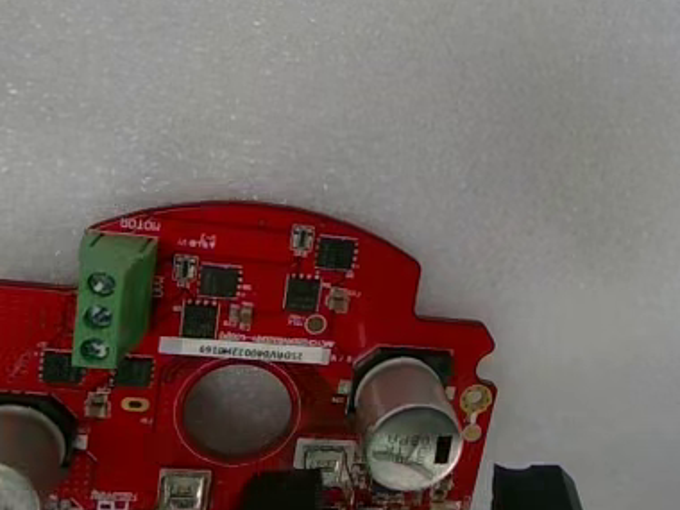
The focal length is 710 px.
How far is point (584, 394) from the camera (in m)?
0.14
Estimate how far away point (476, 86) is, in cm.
11.6
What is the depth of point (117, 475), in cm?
11.9
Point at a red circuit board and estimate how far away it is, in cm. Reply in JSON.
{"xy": [117, 459], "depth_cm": 11.9}
